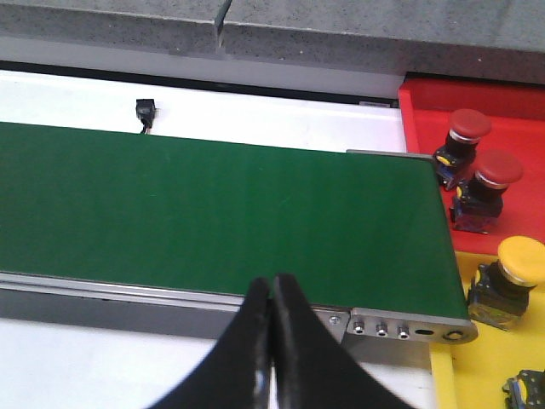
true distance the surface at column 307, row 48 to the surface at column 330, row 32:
31 millimetres
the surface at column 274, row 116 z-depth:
513 millimetres
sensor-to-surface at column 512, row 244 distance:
298 millimetres
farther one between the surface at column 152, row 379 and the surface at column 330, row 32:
the surface at column 330, row 32
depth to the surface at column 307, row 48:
477 millimetres
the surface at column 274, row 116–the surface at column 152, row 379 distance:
322 millimetres
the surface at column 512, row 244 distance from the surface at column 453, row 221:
109 millimetres
